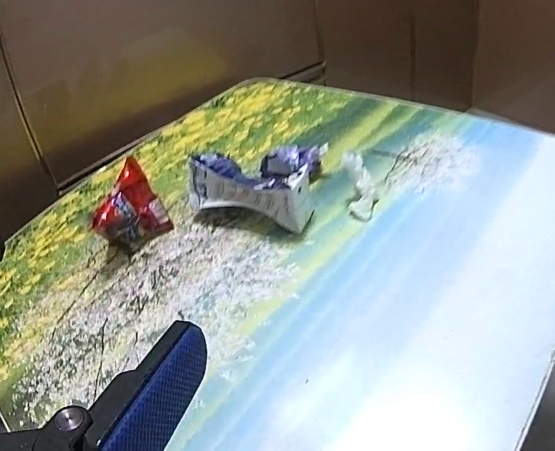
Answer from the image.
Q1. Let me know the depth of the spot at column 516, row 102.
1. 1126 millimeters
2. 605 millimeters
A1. 1.

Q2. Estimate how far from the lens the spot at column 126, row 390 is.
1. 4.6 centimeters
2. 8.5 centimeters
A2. 2.

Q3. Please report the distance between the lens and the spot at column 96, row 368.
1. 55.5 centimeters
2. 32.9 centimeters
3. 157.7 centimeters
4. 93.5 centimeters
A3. 2.

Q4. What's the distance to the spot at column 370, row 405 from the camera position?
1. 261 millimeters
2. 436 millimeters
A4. 1.

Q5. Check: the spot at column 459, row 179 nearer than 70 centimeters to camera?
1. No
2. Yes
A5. 2.

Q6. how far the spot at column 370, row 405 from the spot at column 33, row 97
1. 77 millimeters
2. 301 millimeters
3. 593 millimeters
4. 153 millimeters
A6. 3.

